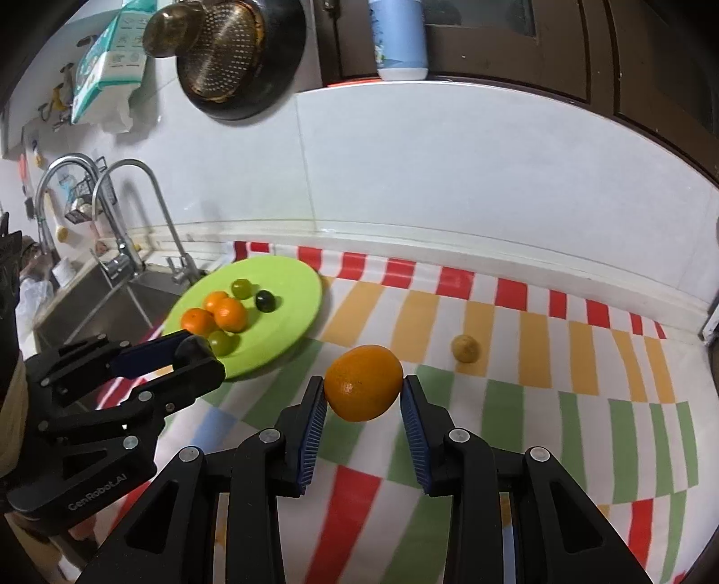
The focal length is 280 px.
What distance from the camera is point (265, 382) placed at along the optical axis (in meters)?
0.252

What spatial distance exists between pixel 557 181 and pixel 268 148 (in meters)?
0.367

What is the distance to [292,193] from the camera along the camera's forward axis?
0.359 meters

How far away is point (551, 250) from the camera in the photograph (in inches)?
11.17

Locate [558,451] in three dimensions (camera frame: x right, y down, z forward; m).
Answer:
(0.165, 0.121, 0.168)

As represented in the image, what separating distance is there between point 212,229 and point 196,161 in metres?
0.136

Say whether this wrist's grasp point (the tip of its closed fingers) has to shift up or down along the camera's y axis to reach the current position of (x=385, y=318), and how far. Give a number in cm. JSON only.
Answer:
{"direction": "up", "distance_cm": 2.6}

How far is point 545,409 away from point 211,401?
0.319 m

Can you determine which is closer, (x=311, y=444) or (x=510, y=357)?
(x=311, y=444)

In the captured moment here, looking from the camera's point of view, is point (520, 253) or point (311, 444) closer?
point (311, 444)

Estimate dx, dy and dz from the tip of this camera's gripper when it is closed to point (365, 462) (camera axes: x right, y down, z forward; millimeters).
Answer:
(0, 81, 61)

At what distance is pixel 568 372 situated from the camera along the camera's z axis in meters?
0.224

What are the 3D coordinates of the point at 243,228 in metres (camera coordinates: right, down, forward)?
(-0.204, -0.137, 0.426)

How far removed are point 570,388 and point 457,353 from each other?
0.419 feet

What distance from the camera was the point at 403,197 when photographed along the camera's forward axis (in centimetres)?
31.4

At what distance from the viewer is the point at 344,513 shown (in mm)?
159

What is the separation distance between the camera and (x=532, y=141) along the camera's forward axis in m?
0.211

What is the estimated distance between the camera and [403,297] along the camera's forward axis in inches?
13.01

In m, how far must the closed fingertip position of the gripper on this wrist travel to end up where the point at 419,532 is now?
0.126

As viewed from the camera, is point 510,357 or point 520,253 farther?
point 520,253

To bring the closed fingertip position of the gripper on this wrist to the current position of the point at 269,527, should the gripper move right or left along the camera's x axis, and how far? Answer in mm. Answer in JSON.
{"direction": "left", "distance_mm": 22}

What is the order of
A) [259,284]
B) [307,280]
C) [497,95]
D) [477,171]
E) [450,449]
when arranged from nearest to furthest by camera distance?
[450,449] < [497,95] < [477,171] < [307,280] < [259,284]

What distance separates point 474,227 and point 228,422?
0.342 metres

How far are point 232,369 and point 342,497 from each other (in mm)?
158

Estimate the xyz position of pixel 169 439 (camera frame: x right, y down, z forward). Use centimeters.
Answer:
(-19.1, 12.8, 20.1)

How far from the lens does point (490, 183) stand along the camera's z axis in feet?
0.865

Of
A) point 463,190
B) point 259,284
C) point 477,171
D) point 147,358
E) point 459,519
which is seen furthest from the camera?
point 259,284
